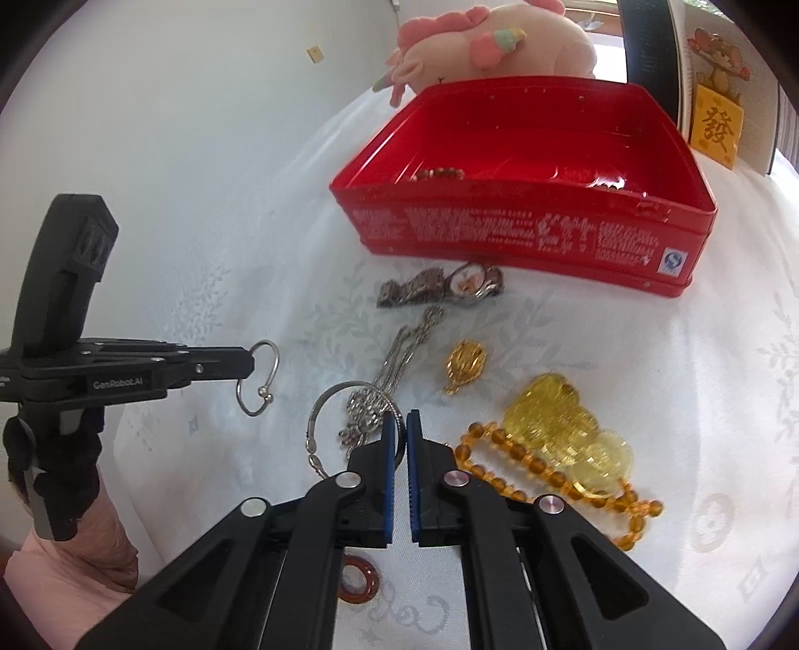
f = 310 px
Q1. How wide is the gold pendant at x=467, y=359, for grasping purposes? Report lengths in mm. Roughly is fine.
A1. 20 millimeters.

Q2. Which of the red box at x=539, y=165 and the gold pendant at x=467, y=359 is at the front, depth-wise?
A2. The gold pendant.

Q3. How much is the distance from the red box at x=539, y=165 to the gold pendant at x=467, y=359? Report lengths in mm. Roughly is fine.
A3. 206 millimeters.

